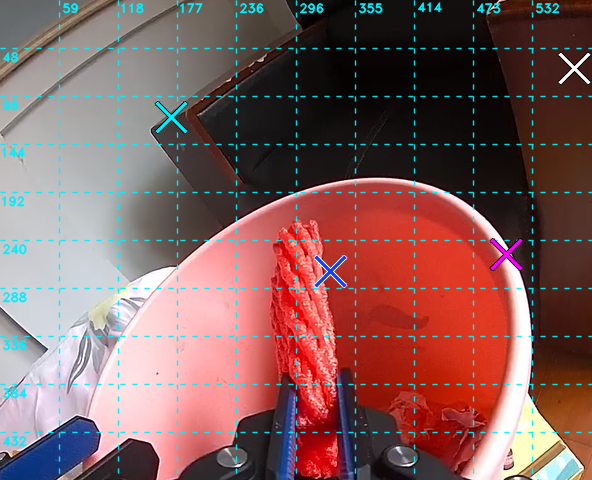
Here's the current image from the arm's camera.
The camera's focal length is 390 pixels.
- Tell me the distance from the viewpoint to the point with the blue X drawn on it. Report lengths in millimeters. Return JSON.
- {"value_mm": 266}
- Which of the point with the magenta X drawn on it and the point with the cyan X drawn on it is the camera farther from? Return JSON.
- {"value": "point with the cyan X drawn on it"}
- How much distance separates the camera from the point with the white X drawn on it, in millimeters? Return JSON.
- {"value_mm": 244}
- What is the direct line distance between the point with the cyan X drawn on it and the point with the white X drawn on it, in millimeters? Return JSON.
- {"value_mm": 674}
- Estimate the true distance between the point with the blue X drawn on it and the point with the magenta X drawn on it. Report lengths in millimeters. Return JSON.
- {"value_mm": 152}
